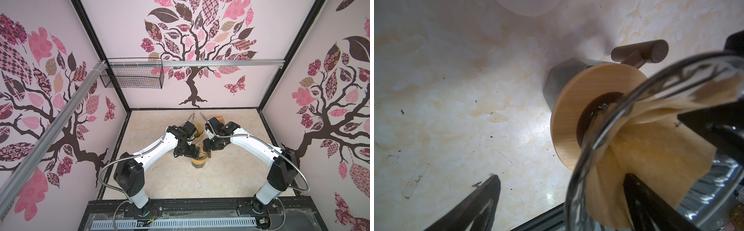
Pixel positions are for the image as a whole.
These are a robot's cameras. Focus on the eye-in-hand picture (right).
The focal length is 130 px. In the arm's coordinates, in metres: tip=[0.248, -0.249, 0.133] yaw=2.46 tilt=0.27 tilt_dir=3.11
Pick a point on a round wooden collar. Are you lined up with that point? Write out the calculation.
Round wooden collar: pixel (566, 124)
Going straight down, the gripper lands at: (542, 119)
Offset right in the picture ≈ 0.009 m
Offset up in the picture ≈ 0.036 m (as if seen from straight overhead; perspective puts the point's pixel below the landing spot)
Picture right, in the arm's axes = (cos(yaw), sin(yaw)) = (cos(2.46), sin(2.46)) = (-0.777, 0.630)
Picture up, in the arm's axes = (-sin(yaw), cos(yaw)) = (-0.630, -0.777)
Move = offset right · picture right + offset up · picture up = 0.009 · (-0.777, 0.630) + 0.036 · (-0.630, -0.777) = (-0.030, -0.022) m
Target = tip + move = (0.248, -0.249) + (-0.030, -0.022) = (0.218, -0.271) m
Distance to move = √((-0.030)² + (-0.022)²) = 0.037 m
Lined up (within 0.02 m)? 0.037 ≥ 0.02, so no
